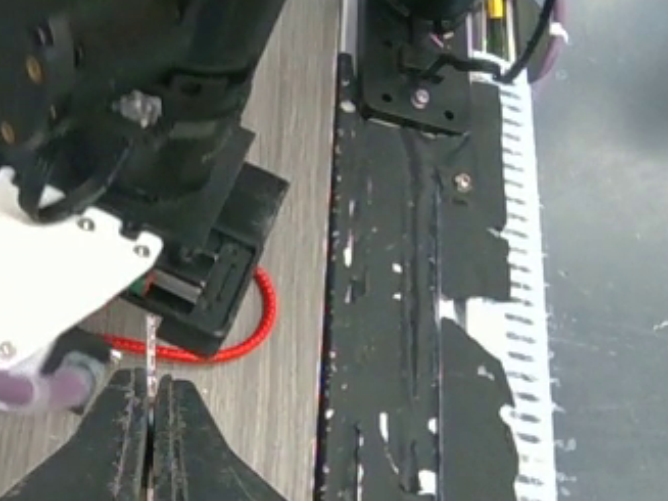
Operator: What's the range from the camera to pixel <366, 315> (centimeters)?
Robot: Approx. 47.1 centimeters
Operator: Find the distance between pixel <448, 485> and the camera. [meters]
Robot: Approx. 0.446 meters
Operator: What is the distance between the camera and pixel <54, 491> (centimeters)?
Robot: Approx. 8.8 centimeters
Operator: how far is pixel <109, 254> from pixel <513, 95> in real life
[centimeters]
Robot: Approx. 37.1 centimeters
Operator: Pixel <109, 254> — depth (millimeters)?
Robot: Approx. 271 millimeters
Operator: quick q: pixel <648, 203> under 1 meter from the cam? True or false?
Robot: True
